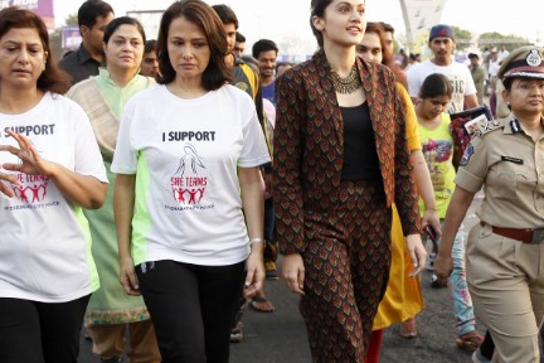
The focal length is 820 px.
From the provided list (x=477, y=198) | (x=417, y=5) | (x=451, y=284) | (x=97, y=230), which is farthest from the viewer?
(x=417, y=5)

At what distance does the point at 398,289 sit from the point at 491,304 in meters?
0.62

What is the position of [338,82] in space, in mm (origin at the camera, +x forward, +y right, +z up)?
(3599, 293, 434)

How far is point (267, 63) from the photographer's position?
8.37 meters

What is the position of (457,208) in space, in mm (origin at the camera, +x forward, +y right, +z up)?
(3989, 914, -133)

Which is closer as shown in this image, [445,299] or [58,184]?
[58,184]

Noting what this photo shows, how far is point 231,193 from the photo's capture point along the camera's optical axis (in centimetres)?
352

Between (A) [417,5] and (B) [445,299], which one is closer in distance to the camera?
(B) [445,299]

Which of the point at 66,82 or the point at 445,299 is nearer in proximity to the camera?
the point at 66,82

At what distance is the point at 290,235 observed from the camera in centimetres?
347

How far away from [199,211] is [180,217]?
0.26 ft

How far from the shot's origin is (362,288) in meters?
3.65

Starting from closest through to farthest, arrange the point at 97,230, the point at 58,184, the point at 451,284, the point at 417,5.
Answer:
the point at 58,184 → the point at 97,230 → the point at 451,284 → the point at 417,5

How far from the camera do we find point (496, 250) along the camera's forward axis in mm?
3851

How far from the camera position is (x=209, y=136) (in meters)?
3.49

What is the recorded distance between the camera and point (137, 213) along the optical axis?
3.54 meters

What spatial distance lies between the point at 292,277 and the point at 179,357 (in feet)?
1.83

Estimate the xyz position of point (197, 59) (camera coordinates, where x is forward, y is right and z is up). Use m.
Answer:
(3.54, -0.31, 0.52)

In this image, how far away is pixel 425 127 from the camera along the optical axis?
594cm

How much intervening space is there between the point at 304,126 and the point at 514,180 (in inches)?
42.2

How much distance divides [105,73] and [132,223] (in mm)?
1625

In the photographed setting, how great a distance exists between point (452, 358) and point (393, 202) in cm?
205

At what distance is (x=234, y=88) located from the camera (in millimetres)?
3714
